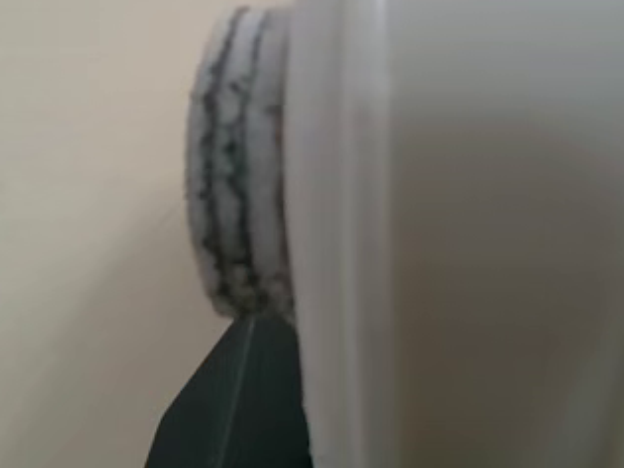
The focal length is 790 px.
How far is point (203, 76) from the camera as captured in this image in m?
0.07

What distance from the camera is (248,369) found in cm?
7.3

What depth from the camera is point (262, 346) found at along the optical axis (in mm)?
75

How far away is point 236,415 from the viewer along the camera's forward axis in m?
0.07

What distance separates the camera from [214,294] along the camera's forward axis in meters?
0.07
